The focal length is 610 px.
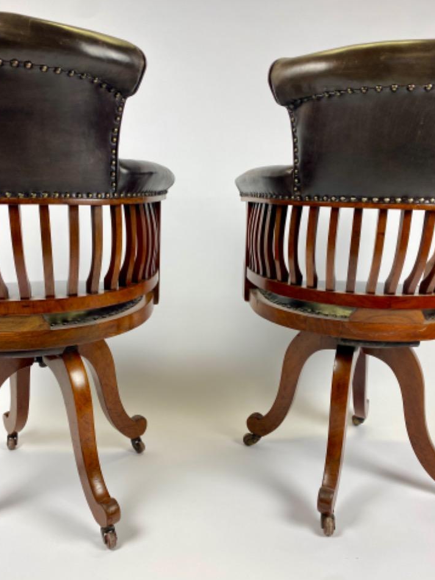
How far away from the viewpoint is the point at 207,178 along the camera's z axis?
8.73 ft

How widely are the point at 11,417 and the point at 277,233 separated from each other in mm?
1100

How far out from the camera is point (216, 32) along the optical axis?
2598 millimetres

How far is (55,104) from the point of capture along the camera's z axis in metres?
1.24

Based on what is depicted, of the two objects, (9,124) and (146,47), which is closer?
(9,124)

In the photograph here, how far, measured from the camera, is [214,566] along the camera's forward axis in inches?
56.5

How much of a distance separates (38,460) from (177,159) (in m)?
1.36

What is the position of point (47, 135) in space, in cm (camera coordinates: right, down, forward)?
(-35, -32, 126)

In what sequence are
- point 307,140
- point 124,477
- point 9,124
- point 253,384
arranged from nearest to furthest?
point 9,124 < point 307,140 < point 124,477 < point 253,384

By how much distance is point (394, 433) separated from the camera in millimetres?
2240

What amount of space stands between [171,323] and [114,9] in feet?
4.46

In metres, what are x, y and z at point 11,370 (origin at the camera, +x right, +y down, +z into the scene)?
(-0.54, 0.21, 1.62)

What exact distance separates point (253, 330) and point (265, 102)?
100cm

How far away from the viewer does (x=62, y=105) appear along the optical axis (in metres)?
1.25

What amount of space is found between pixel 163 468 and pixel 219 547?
1.49 feet

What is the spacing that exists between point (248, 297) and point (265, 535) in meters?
0.72

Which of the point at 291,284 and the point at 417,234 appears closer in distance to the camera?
the point at 291,284

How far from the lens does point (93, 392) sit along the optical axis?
8.38 feet

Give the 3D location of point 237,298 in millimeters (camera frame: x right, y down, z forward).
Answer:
(91, 40, 2744)

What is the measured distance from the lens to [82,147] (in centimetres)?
131

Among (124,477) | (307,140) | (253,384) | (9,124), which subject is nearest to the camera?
(9,124)

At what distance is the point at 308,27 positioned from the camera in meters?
2.62

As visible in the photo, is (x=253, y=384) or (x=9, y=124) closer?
(x=9, y=124)
